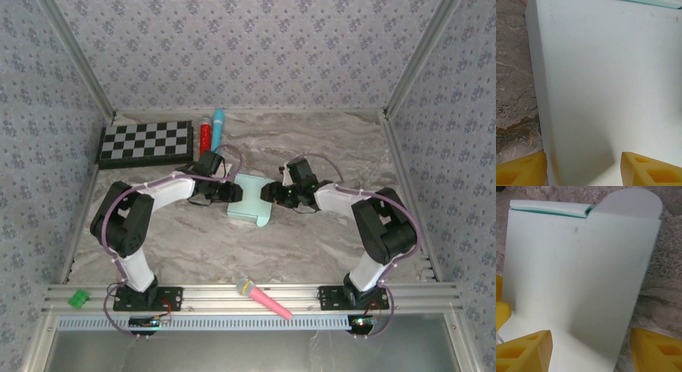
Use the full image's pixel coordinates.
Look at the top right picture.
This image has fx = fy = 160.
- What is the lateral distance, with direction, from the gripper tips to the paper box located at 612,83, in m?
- right: 0.016 metres
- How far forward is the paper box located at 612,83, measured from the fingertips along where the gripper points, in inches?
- 0.7 inches
